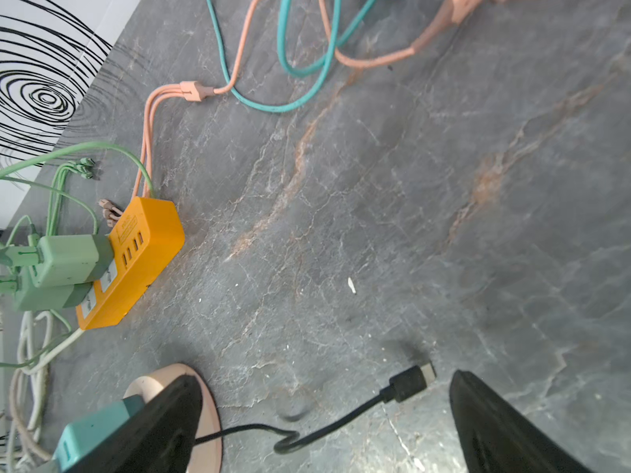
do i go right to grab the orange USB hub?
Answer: nope
